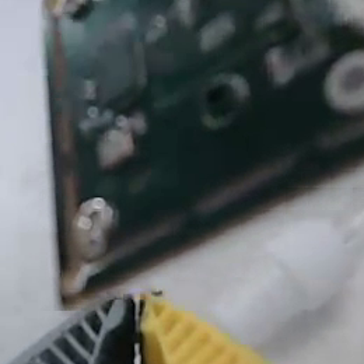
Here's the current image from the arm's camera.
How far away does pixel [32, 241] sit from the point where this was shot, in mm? roughly 263 millimeters
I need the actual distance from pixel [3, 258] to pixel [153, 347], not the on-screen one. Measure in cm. roughly 15.7 centimeters
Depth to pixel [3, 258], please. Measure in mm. roughly 263 millimeters
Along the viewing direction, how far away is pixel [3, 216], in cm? roughly 27.4 centimeters
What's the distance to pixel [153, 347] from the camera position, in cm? roughly 12.1 centimeters
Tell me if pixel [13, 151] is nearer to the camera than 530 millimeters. yep
